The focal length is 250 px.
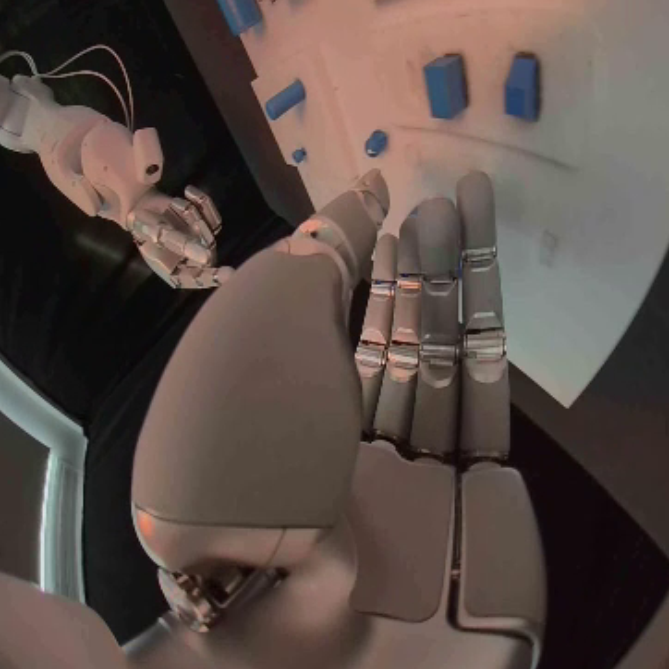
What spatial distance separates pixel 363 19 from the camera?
10.3cm

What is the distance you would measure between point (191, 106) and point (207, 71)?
0.520 meters

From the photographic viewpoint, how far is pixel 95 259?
2.437ft

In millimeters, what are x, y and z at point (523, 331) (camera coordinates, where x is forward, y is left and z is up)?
(172, -153, -3)

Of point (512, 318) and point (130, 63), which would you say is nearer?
point (512, 318)

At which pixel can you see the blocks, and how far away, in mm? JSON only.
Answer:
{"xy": [444, 89], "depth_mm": 85}

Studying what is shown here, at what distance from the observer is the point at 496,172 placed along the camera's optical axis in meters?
0.114

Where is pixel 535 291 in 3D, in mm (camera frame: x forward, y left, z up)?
(140, -138, 19)

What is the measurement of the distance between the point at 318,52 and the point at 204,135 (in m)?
0.903

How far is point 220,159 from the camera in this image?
842 millimetres

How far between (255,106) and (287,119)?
12.4 cm

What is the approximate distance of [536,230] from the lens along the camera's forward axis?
113 mm

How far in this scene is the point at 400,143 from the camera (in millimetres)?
160

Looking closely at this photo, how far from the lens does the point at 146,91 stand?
0.582 meters

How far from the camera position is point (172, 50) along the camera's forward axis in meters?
0.549

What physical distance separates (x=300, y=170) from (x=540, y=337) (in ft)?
1.084

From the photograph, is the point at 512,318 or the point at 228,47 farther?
the point at 228,47

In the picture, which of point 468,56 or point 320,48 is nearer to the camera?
point 468,56
